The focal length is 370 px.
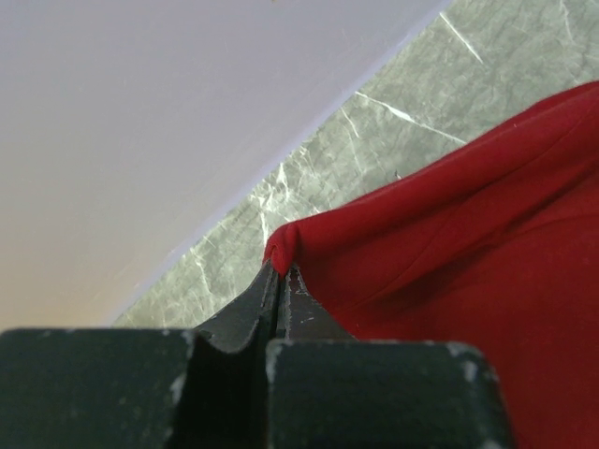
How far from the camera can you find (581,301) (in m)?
0.188

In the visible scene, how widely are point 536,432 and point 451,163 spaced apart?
0.457 feet

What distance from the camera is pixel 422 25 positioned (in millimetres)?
297

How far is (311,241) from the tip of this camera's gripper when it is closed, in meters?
0.030

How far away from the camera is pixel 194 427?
39 mm

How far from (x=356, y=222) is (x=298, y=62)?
0.485 ft

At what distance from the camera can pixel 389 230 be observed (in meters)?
0.195

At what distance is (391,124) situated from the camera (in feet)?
0.906

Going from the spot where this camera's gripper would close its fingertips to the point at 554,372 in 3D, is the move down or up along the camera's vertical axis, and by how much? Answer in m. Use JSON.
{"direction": "down", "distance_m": 0.056}

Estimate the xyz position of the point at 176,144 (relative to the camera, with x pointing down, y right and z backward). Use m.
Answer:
(-0.058, -0.086, -0.258)

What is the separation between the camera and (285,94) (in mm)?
279

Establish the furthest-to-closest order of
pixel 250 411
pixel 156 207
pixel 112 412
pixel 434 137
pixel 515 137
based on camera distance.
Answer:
1. pixel 156 207
2. pixel 434 137
3. pixel 515 137
4. pixel 250 411
5. pixel 112 412

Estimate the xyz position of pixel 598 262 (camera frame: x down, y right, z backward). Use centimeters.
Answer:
(1.9, 15.8, -19.0)

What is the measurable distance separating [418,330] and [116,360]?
206mm

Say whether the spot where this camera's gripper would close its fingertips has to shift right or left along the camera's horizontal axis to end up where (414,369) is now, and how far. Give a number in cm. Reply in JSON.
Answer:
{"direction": "right", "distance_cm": 1.6}

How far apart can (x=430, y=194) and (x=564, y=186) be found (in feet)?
0.259

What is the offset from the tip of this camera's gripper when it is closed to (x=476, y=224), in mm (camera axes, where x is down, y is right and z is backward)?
(-19, 106, -55)

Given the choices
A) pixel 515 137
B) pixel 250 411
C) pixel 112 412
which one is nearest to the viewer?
pixel 112 412

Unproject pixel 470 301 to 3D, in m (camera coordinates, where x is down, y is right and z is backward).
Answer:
(0.043, 0.098, -0.208)

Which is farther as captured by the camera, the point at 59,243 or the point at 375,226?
the point at 59,243

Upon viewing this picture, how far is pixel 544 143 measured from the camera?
0.184 metres

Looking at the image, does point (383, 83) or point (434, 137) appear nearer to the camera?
point (434, 137)

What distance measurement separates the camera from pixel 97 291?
312 millimetres

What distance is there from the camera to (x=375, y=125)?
0.926 feet

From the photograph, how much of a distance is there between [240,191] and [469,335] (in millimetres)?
206

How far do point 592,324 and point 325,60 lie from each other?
0.779 ft
